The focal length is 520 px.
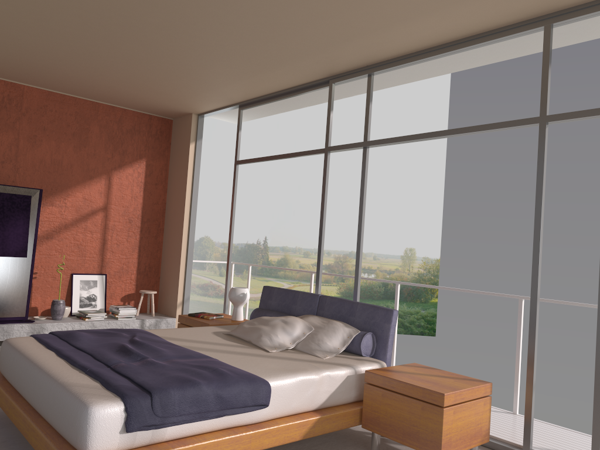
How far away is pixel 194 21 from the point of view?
4264 millimetres

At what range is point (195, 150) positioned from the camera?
7.36m

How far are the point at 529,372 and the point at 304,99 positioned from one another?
13.2 feet

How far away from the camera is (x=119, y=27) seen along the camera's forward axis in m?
4.50

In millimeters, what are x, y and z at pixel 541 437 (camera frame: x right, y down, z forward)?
(1815, 1595, 3902)

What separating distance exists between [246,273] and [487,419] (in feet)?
69.1

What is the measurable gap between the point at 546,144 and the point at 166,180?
5.51m

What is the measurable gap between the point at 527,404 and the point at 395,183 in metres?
21.3

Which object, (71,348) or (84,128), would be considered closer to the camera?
(71,348)

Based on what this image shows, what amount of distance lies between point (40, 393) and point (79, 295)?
421 centimetres

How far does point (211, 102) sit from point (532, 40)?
13.0 feet

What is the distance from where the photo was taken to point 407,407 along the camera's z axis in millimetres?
3264

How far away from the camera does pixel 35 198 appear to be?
6.19 metres

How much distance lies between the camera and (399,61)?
4720 millimetres

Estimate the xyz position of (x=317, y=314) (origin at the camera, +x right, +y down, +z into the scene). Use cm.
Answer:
(15, 80, 462)

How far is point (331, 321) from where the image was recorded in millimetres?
4205

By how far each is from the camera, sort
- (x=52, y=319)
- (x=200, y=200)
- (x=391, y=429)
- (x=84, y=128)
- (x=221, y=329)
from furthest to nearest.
1. (x=200, y=200)
2. (x=84, y=128)
3. (x=52, y=319)
4. (x=221, y=329)
5. (x=391, y=429)

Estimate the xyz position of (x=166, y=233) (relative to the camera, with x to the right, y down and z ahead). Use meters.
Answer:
(-1.96, 0.12, 7.63)

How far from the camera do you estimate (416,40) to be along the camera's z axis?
434 centimetres

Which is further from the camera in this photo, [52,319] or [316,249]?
[316,249]

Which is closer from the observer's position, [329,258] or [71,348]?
[71,348]

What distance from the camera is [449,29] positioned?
407 centimetres

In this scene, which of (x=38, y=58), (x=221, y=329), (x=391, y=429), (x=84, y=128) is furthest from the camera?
(x=84, y=128)
